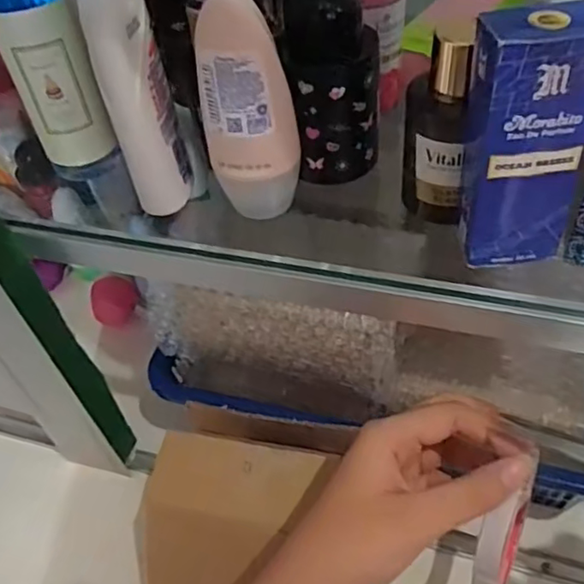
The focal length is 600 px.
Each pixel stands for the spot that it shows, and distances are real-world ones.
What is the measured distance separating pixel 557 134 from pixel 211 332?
25.0 centimetres

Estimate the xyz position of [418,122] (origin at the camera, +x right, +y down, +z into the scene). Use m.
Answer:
(0.058, -0.077, 0.270)

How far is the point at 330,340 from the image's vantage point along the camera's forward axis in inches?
14.49

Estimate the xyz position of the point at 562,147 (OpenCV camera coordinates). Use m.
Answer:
(0.104, -0.056, 0.227)

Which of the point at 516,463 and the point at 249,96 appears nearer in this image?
the point at 249,96

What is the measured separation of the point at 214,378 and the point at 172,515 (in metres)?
0.128

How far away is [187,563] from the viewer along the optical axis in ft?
1.225

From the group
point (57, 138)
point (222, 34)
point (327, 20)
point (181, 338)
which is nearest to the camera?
point (222, 34)

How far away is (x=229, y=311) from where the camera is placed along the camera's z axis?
1.271 ft

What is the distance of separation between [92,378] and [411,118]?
0.292 m

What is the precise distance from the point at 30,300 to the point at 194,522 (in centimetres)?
16.6

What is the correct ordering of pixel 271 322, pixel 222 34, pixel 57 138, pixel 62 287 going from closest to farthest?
pixel 222 34
pixel 57 138
pixel 271 322
pixel 62 287

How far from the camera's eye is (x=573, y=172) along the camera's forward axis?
0.237 m

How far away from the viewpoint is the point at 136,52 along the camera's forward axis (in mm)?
258

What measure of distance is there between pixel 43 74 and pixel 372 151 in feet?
0.564

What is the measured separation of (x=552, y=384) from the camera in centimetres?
40.4

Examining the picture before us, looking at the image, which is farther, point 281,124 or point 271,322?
point 271,322

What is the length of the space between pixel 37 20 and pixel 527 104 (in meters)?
0.226

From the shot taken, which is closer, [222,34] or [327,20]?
[222,34]

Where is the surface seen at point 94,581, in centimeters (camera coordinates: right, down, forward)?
(-13.6, 19.8, 42.9)

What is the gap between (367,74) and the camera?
286mm

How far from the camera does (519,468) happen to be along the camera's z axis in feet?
0.926

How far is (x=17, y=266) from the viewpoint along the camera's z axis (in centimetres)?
34.5
